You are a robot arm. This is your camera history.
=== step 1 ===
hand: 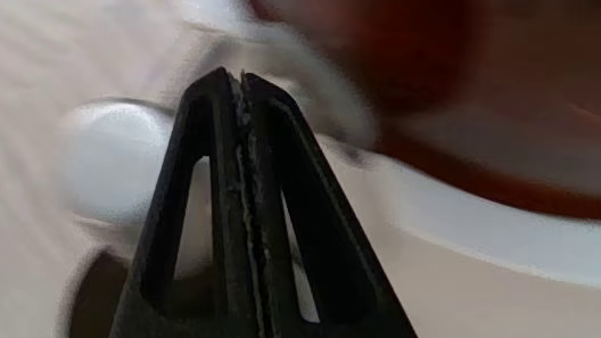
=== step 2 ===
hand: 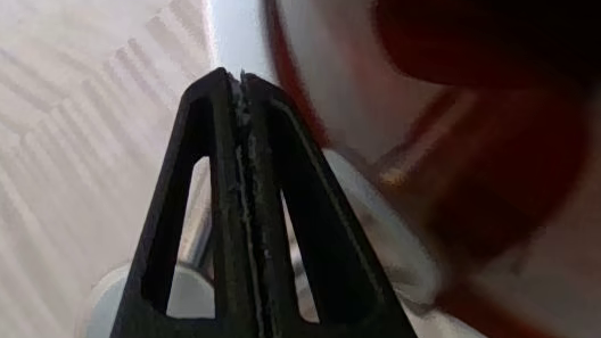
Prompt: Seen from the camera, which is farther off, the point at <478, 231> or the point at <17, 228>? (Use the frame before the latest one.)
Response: the point at <17, 228>

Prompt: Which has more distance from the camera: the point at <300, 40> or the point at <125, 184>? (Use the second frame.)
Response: the point at <125, 184>

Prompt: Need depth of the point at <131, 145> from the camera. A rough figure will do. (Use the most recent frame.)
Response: 39 cm

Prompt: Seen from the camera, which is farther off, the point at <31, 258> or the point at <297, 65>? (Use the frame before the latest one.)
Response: the point at <31, 258>

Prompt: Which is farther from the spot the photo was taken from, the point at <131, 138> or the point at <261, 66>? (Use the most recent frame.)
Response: the point at <131, 138>

